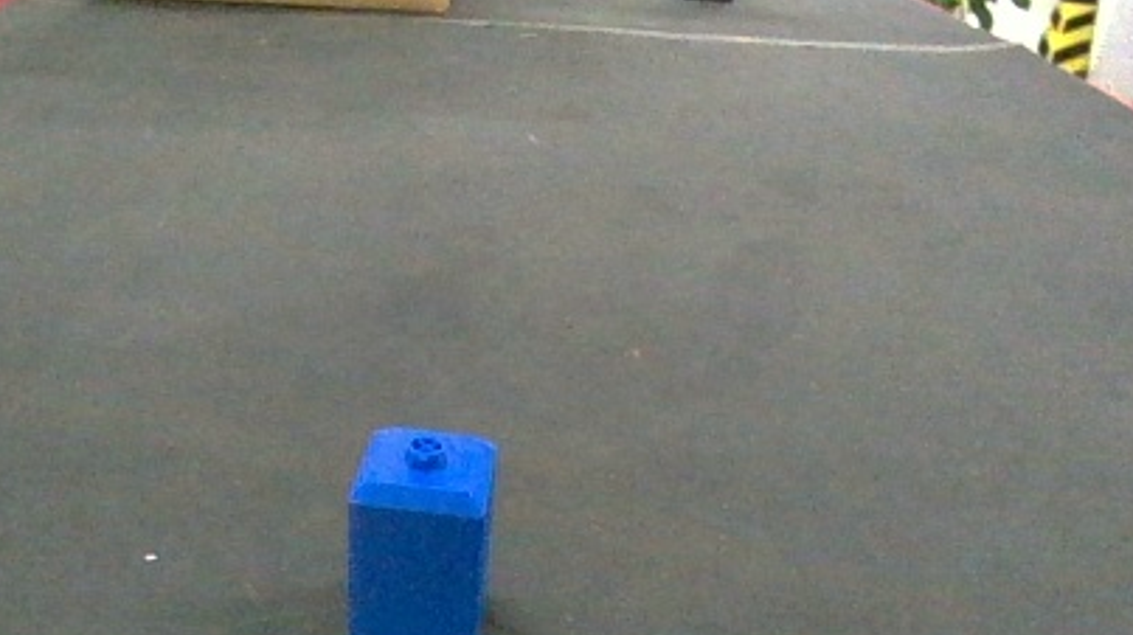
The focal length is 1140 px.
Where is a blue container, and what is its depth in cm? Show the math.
Pixel: (420, 498)
Edge pixels: (350, 542), (488, 554)
Span in pixels = √((488 - 350)² + (554 - 542)²) = 139 px
True span ≈ 4.6 cm
Distance = focal length × true span / span in pixels = 1140 × 4.6 / 139 = 37.7 cm
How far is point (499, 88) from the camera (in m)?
1.136
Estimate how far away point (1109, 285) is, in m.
0.753
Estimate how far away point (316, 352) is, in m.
0.611
